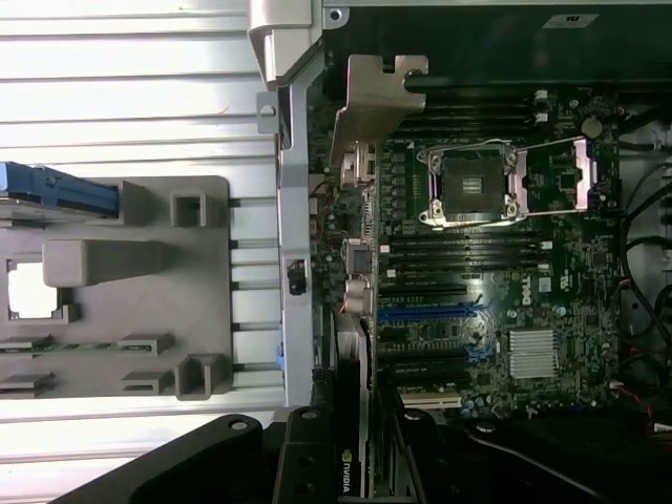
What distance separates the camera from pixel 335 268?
0.380 m

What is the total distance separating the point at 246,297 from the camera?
400mm

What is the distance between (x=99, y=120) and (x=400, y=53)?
289 millimetres

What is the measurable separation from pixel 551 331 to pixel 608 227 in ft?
0.371

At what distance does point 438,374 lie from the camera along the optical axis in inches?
15.17

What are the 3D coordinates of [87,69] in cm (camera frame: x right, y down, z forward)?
(-23.6, -17.8, 38.9)

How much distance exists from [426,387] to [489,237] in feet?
0.497

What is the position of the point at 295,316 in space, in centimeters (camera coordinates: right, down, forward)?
(-2.2, 3.3, 23.1)

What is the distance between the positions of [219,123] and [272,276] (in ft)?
0.508

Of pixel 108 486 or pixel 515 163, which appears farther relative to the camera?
pixel 515 163

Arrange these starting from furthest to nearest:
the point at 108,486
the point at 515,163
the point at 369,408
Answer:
the point at 515,163 > the point at 369,408 > the point at 108,486

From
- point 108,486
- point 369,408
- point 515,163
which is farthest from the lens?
point 515,163

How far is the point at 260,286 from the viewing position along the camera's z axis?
400 millimetres

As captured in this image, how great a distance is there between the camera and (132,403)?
1.305 ft

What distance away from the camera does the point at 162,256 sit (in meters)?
0.391

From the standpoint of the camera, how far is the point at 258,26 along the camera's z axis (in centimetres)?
22.8

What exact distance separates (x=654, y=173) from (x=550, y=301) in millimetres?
164

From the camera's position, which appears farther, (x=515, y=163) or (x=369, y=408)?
(x=515, y=163)

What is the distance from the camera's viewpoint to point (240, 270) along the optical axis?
0.399 meters

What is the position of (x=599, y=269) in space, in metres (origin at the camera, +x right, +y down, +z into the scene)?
(0.251, 0.012, 0.389)

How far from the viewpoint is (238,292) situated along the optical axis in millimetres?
400

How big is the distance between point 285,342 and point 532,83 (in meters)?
0.326
